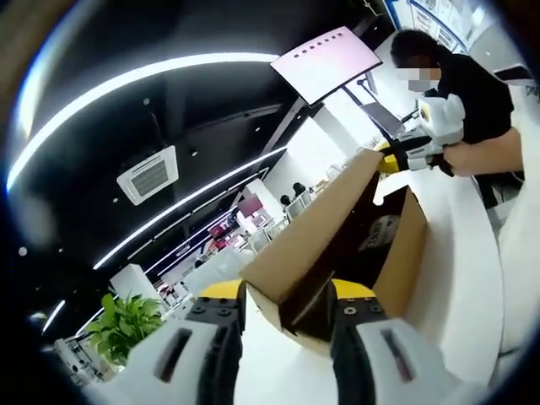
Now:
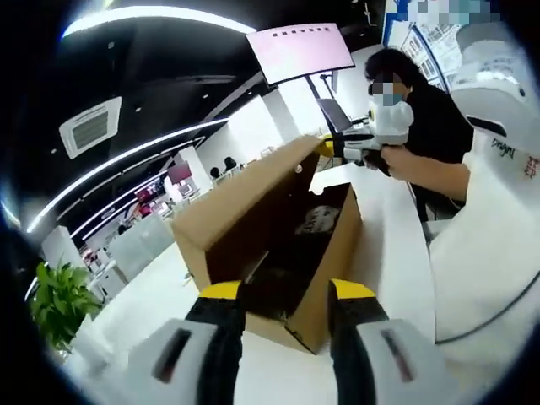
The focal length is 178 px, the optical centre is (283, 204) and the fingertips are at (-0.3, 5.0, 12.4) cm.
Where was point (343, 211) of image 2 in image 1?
[403, 217]
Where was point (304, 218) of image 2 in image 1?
[368, 232]
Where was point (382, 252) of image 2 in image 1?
[453, 257]
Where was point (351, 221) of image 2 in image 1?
[414, 227]
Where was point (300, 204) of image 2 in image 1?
[364, 219]
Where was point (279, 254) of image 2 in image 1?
[344, 273]
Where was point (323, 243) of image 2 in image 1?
[383, 255]
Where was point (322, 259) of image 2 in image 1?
[380, 273]
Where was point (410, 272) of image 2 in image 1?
[480, 275]
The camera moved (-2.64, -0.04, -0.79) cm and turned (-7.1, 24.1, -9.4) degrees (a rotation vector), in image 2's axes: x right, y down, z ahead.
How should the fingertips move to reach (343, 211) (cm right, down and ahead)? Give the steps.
In image 1: (403, 217)
Lens distortion: too large to triangulate
Estimated depth: about 25.4 cm
Right of the camera: about 9.0 cm
Down from the camera: about 1.0 cm
From the fingertips = (right, down, depth) - fingertips = (9.0, 1.0, 25.4) - (-0.3, 5.0, 12.4) = (9.3, -4.0, 13.0) cm
Would the fingertips close on that exact spot? no
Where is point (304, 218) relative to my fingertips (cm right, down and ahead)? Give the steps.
In image 1: (368, 232)
Lens distortion: too large to triangulate
Estimated depth: about 34.1 cm
Right of the camera = (x - centre x) * depth / focal length = (304 - 283) * 34.1 / 178 = 4.0 cm
Down from the camera = (y - centre y) * depth / focal length = (218 - 204) * 34.1 / 178 = 2.7 cm
From the fingertips = (right, down, depth) - fingertips = (4.0, 2.7, 34.1) - (-0.3, 5.0, 12.4) = (4.3, -2.3, 21.7) cm
Would the fingertips close on that exact spot? no
